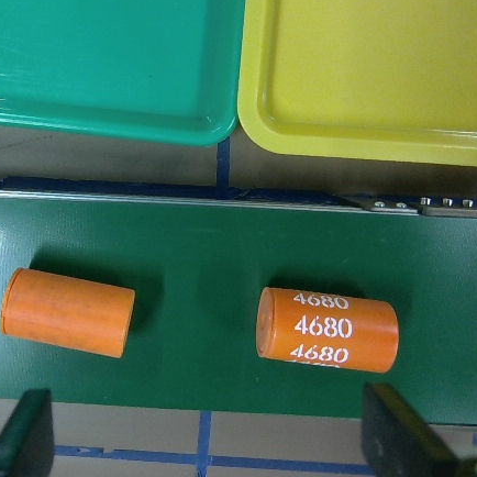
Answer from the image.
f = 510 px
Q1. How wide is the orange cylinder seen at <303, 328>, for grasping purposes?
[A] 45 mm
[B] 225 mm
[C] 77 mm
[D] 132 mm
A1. A

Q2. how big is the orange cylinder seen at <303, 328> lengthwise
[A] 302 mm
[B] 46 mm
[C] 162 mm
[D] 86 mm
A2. D

